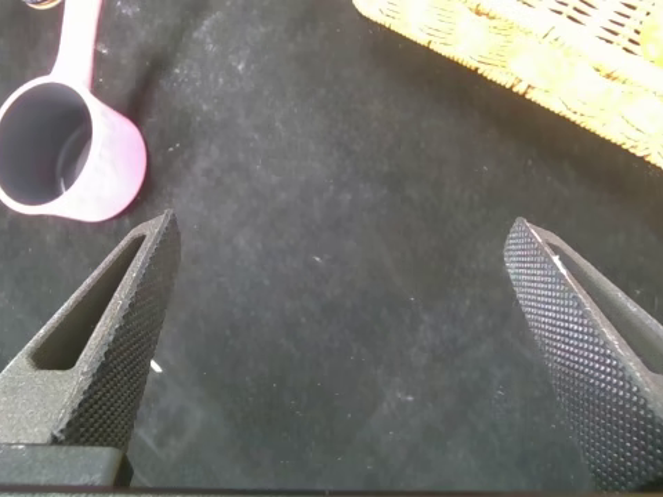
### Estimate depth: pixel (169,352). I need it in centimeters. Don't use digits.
Twenty-nine centimetres

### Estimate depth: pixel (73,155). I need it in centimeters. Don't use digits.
Thirty-three centimetres

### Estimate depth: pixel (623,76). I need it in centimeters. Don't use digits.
Eighteen centimetres

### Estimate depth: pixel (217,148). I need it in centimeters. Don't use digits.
Thirty centimetres

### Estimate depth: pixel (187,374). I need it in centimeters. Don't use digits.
Twenty-nine centimetres

